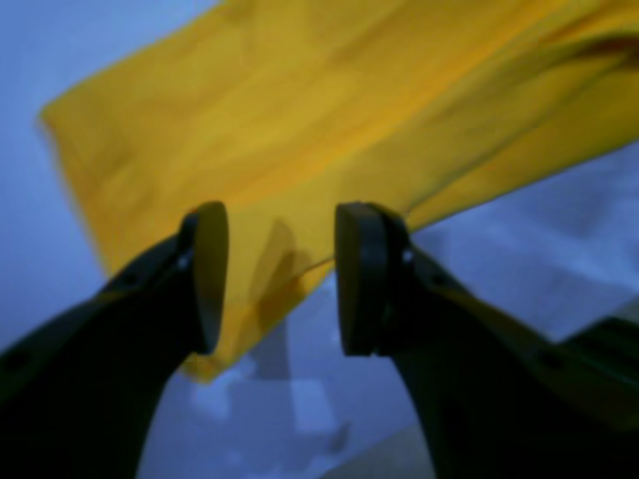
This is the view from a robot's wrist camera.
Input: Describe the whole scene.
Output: A creased, folded piece of yellow-orange fabric lies across a pale, bluish surface. Two black gripper fingers reach in from the bottom of the view, and shadows fall on the fabric and the surface. The image is rather blurry, with a dark area at the lower right.
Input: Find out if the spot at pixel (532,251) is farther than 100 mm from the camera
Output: yes
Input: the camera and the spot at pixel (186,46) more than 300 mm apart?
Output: no
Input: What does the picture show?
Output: A gripper's two dark fingers are over a piece of fabric lying on a pale surface.
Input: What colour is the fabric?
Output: The fabric is yellow-orange.
